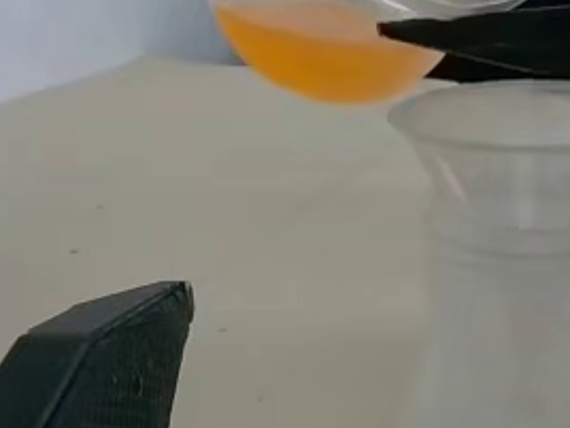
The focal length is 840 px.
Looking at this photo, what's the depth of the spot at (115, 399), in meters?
Roughly 0.080 m.
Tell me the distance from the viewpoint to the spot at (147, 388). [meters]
Roughly 0.089 m.
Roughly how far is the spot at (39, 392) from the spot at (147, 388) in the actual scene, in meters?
Roughly 0.019 m.
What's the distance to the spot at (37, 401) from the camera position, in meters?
Roughly 0.070 m.
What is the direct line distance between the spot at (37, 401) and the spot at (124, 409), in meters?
Roughly 0.013 m.
